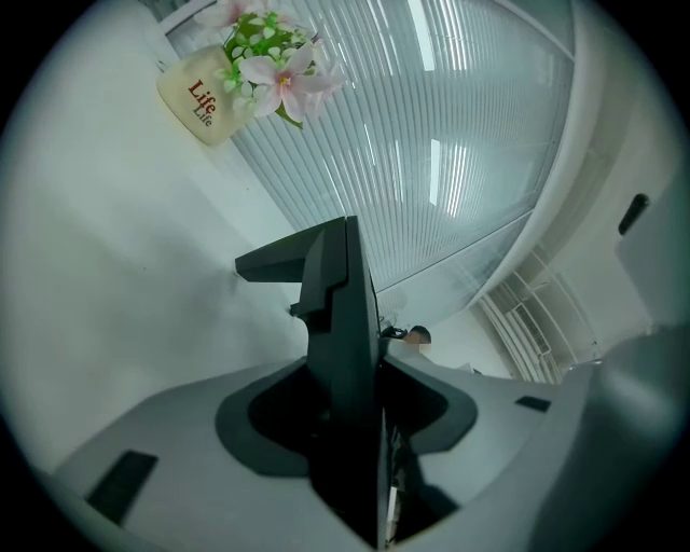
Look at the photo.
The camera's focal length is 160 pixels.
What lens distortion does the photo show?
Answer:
Strong fisheye distortion
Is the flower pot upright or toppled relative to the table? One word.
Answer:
Upright
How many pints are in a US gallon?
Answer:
8 pints
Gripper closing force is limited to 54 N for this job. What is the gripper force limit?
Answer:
54 N
Can you tell how far the spot @ (464, 162) is from the camera? Round it.
Answer:
roughly 41 centimetres
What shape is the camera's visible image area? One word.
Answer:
Round
